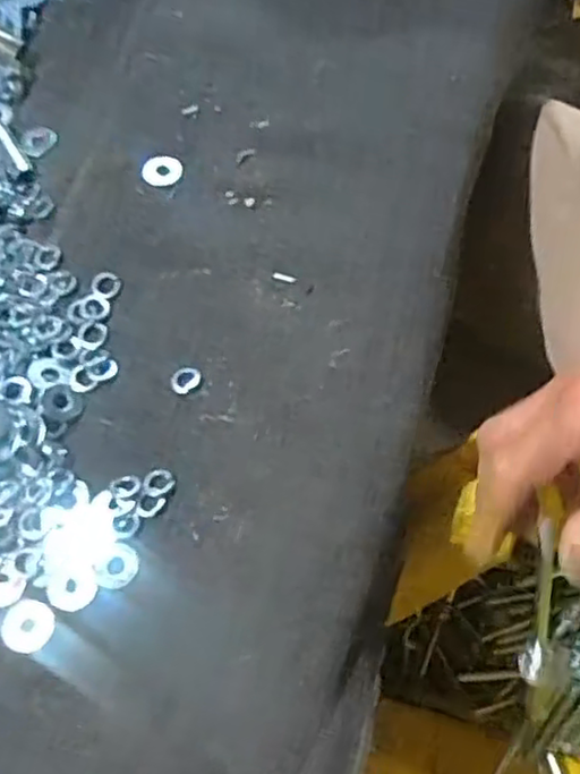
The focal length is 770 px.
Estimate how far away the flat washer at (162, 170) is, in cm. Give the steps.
Endpoints: (140, 172), (183, 172)
Actual size ≈ 2.2 cm
Size in pixels = 183 − 140 = 43 px
Depth = focal length × actual size ÷ size in pixels = 770 × 2.2 ÷ 43 = 39.4 cm
